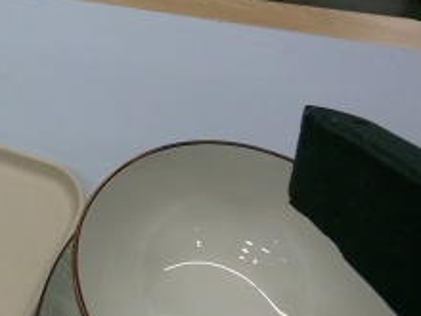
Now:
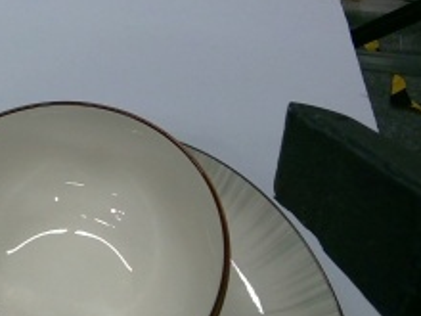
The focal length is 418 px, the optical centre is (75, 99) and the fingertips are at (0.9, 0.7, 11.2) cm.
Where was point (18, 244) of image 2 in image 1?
[160, 272]
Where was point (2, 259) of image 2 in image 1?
[148, 287]
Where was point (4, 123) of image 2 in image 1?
[156, 160]
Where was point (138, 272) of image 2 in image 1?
out of view
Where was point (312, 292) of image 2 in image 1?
out of view
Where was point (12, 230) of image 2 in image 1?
[156, 261]
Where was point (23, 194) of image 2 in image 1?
[166, 229]
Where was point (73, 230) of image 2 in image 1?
[213, 265]
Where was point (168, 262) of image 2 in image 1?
[328, 310]
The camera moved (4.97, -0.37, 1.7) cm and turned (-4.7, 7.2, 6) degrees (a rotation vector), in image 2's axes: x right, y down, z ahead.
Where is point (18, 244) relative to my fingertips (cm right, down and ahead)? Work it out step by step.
In image 1: (160, 272)
Lens distortion: small
Without the rotation = (160, 272) rotated by (4.7, -7.2, -6) degrees = (120, 224)
Shift in x = 120 - 18 = 102 px
Pixels from centre = 120 - 75 = 45 px
Depth = (focal length * move right - pixels from centre * move ahead) / shift = (418 * 4.97 - 45 * 1.7) / 102 = (2077.46 - 76.5) / 102 = 2000.96 / 102 = 19.6 cm
Right of the camera = (x - centre x) * depth / focal length = (18 - 75) * 19.6 / 418 = -2.7 cm
Down from the camera = (y - centre y) * depth / focal length = (244 - 99) * 19.6 / 418 = 6.8 cm
Offset = (right, down, depth) - fingertips = (-2.7, 6.8, 19.6) - (0.9, 0.7, 11.2) = (-3.6, 6.1, 8.4) cm
Between the fingers? no
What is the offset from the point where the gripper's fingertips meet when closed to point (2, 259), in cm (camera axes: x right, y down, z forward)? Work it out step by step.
In image 1: (148, 287)
Lens distortion: small
Without the rotation = (148, 287) rotated by (4.7, -7.2, -6) degrees = (110, 239)
Shift in x = 110 - 2 = 108 px
Pixels from centre = 110 - 75 = 35 px
Depth = (focal length * move right - pixels from centre * move ahead) / shift = (418 * 4.97 - 35 * 1.7) / 108 = (2077.46 - 59.5) / 108 = 2017.96 / 108 = 18.7 cm
Right of the camera = (x - centre x) * depth / focal length = (2 - 75) * 18.7 / 418 = -3.3 cm
Down from the camera = (y - centre y) * depth / focal length = (259 - 99) * 18.7 / 418 = 7.2 cm
Offset = (right, down, depth) - fingertips = (-3.3, 7.2, 18.7) - (0.9, 0.7, 11.2) = (-4.2, 6.5, 7.5) cm
Between the fingers? no
